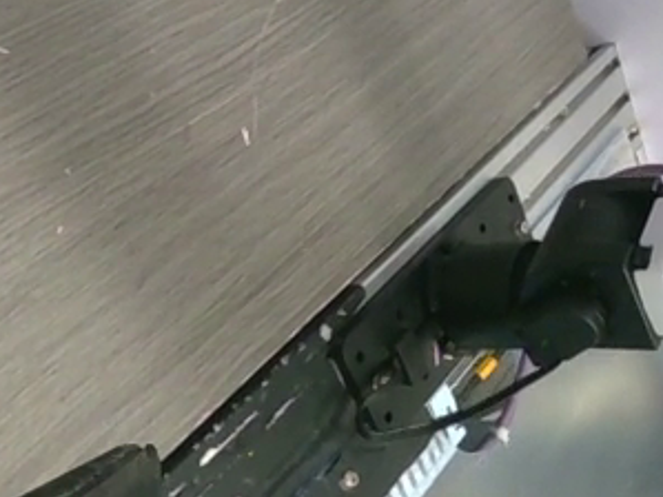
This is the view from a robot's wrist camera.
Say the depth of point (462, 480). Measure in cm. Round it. 58 cm.
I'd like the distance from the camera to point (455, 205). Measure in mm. 600 mm.
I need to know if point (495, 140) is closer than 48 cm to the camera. Nope.
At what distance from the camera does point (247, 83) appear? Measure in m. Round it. 0.48 m.
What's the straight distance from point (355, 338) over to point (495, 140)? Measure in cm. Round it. 20 cm.
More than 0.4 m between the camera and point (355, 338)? Yep.
